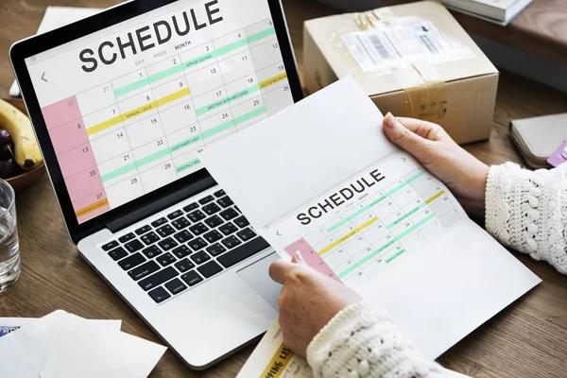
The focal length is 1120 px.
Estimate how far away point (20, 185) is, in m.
1.825
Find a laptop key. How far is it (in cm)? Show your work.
Position in the image: (243, 252)
Edge pixels: (220, 263), (266, 241)
Size in the image = √((266 − 220)² + (263 − 241)²) = 51 px
True size ≈ 7.6 cm
Depth = focal length × true size ÷ size in the image = 1120 × 7.6 ÷ 51 = 166.9 cm
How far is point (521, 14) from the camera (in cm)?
206.7
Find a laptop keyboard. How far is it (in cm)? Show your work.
Position in the image: (186, 247)
Edge pixels: (122, 267), (249, 226)
Size in the image = √((249 − 122)² + (267 − 226)²) = 133 px
True size ≈ 20.2 cm
Depth = focal length × true size ÷ size in the image = 1120 × 20.2 ÷ 133 = 170.1 cm
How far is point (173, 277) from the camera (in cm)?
165.2
